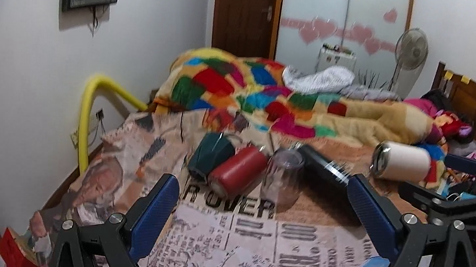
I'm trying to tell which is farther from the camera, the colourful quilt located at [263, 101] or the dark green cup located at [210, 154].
colourful quilt
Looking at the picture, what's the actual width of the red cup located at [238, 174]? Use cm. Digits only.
6.6
